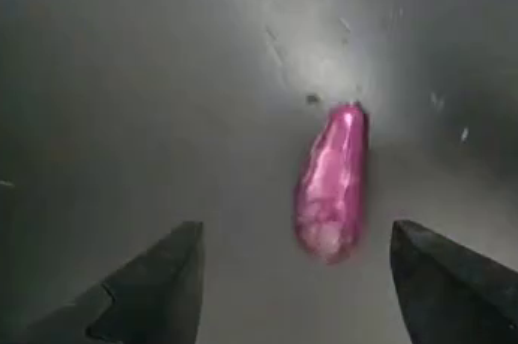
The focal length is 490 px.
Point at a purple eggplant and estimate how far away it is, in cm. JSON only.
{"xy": [330, 181], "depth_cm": 16.9}
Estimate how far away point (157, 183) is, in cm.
21.6
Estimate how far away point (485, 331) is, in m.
0.071
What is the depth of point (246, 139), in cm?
19.9
